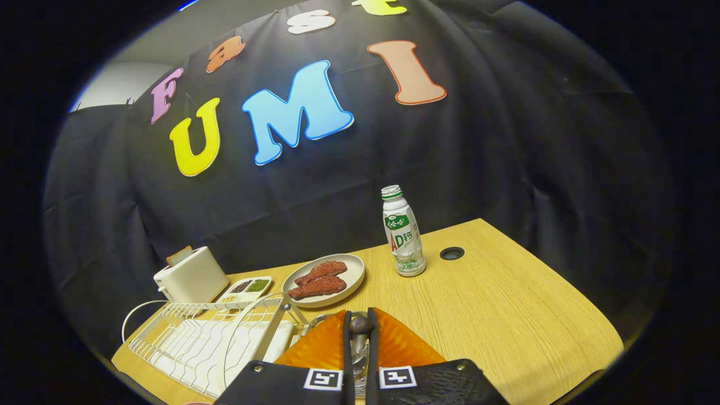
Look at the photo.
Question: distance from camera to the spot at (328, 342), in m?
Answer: The distance from the camera to the spot at (328, 342) is 0.085 m.

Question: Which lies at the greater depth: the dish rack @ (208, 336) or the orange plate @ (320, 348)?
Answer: Comparing the dish rack @ (208, 336) with the orange plate @ (320, 348), the object at greater depth is the dish rack.

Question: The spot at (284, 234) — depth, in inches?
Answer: The camera is separated from the spot at (284, 234) by 24.9 in.

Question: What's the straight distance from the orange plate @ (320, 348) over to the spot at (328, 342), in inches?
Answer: The distance from the orange plate @ (320, 348) to the spot at (328, 342) is 0.3 in.

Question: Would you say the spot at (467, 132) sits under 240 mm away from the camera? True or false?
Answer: False

